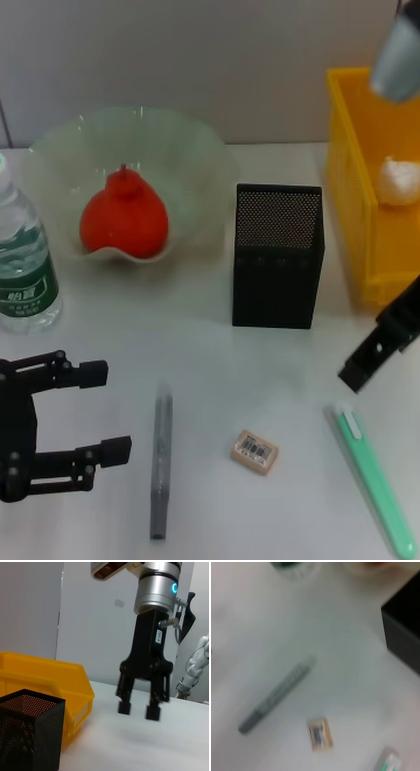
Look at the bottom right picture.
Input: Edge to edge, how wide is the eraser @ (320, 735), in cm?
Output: The eraser @ (320, 735): about 2.4 centimeters.
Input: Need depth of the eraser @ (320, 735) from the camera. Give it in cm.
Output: Roughly 29.4 centimeters.
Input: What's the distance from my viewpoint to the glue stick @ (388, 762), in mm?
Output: It's about 273 millimeters away.
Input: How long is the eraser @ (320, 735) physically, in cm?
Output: I'd say 3.5 centimeters.
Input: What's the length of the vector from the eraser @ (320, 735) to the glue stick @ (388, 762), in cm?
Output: approx 7.7 centimeters
